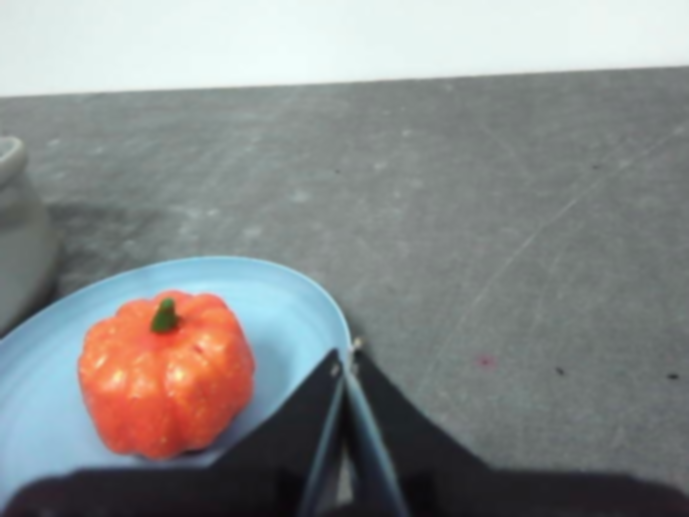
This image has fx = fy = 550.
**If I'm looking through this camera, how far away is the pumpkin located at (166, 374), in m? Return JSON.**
{"estimate_m": 0.231}

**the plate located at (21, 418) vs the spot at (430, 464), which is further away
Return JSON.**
{"estimate": "plate located at (21, 418)"}

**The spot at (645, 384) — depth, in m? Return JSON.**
{"estimate_m": 0.267}

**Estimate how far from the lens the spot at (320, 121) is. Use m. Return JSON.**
{"estimate_m": 0.622}

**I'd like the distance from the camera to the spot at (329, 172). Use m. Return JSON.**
{"estimate_m": 0.506}

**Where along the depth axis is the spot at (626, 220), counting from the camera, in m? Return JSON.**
{"estimate_m": 0.386}

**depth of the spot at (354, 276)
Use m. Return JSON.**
{"estimate_m": 0.368}

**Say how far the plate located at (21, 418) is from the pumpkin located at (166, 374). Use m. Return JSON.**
{"estimate_m": 0.113}

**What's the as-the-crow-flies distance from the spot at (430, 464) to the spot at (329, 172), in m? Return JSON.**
{"estimate_m": 0.442}

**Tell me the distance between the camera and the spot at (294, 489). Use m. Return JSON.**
{"estimate_m": 0.066}

